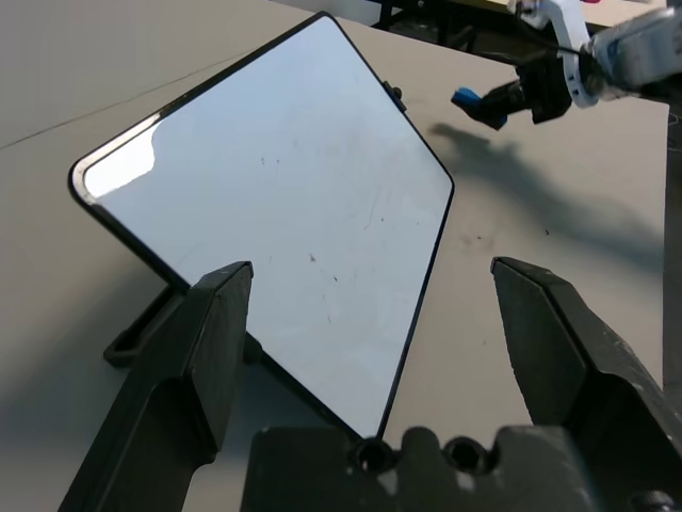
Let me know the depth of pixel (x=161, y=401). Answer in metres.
0.063 metres.
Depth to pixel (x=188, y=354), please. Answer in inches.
2.7 inches.
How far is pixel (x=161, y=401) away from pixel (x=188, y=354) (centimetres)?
0.8 centimetres.
